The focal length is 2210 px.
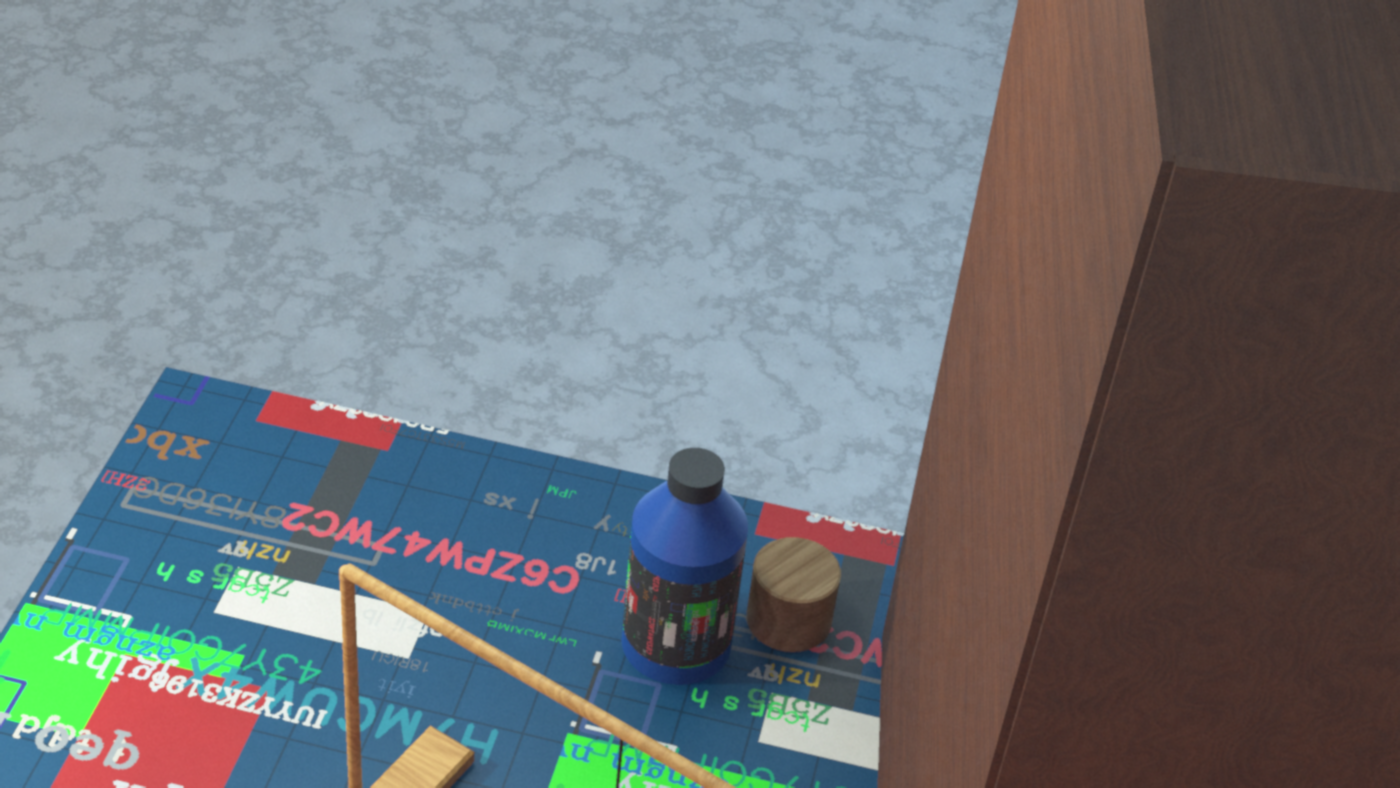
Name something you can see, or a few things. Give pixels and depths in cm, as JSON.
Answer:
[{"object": "bottle", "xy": [684, 572], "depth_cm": 118.4}]

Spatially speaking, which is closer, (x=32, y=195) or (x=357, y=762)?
(x=357, y=762)

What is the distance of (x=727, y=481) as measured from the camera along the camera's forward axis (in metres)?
2.60

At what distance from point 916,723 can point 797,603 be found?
0.656 feet

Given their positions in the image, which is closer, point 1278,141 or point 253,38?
point 1278,141

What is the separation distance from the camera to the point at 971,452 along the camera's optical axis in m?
0.96

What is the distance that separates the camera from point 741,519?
1.20 meters

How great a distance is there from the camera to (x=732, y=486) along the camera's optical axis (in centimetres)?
259.3

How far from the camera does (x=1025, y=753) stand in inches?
30.91

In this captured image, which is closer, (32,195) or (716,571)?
(716,571)

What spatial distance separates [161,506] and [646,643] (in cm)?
31.1

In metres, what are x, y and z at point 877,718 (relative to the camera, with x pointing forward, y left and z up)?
(1.243, -0.100, -0.183)

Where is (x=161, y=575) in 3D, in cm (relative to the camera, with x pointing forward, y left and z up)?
(127.6, 31.1, -10.5)

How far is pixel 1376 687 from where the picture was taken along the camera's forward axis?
74.5cm

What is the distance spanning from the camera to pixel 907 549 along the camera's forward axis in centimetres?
119.8

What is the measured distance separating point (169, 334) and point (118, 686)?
5.056 feet

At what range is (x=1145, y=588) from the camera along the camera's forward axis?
0.72 metres
